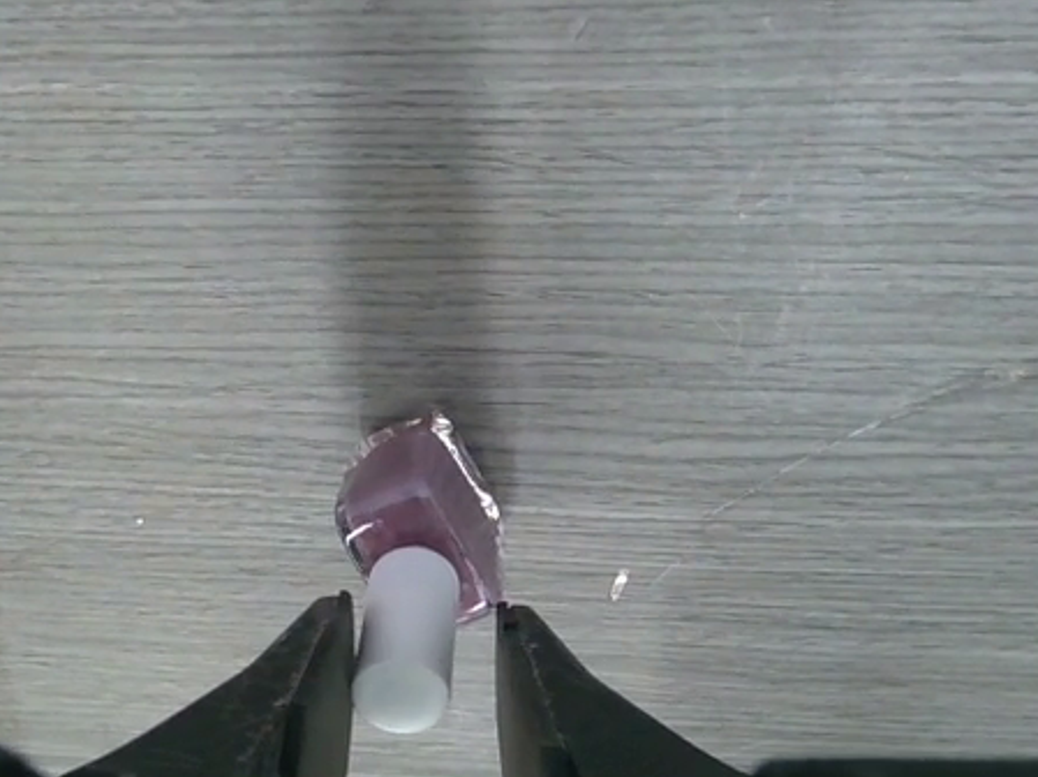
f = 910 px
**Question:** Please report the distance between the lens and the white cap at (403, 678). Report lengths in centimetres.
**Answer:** Roughly 13.4 centimetres.

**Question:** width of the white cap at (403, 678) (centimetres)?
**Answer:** 1.4 centimetres or so.

